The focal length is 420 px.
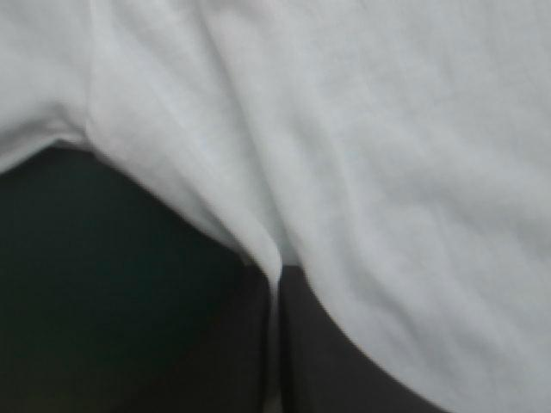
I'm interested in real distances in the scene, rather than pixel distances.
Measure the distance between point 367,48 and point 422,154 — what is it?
35mm

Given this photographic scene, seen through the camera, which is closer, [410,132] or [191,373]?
[191,373]

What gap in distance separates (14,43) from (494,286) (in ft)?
0.499

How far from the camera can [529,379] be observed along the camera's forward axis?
135 millimetres

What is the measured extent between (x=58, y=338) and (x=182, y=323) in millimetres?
32

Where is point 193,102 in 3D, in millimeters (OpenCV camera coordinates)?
(-22, -23, 118)

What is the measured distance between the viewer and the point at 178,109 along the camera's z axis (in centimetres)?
11.7

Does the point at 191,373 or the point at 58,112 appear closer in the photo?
the point at 191,373

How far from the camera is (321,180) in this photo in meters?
0.122

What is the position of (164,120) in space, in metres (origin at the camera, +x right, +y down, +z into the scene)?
(-0.029, -0.018, 0.115)

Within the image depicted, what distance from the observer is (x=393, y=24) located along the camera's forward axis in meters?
0.126

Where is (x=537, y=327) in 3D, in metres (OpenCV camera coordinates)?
(0.084, 0.045, 0.136)

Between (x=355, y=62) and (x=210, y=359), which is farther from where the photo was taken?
(x=355, y=62)

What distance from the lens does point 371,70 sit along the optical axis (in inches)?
4.94

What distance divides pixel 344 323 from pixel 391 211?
1.41 inches

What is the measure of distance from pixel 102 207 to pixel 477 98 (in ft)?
0.375

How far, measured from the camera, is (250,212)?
12.0cm

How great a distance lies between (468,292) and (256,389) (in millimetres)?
90

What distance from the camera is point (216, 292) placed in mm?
121

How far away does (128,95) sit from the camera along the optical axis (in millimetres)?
113

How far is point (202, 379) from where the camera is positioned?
6.7cm
